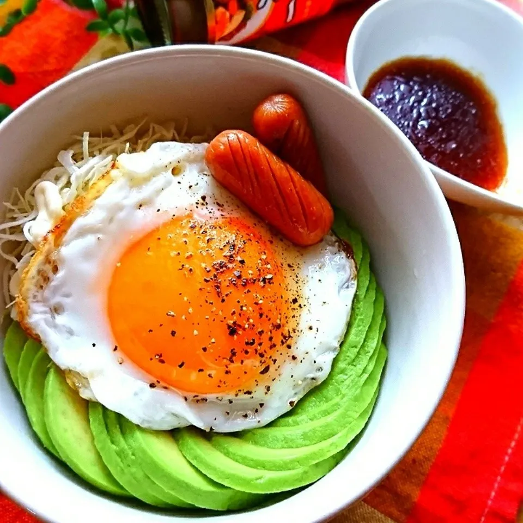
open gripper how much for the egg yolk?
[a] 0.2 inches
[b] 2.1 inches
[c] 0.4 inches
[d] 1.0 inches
b

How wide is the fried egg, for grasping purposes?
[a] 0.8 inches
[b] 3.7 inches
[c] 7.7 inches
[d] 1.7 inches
b

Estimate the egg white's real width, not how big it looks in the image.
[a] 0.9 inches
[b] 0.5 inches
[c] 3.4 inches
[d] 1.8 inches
c

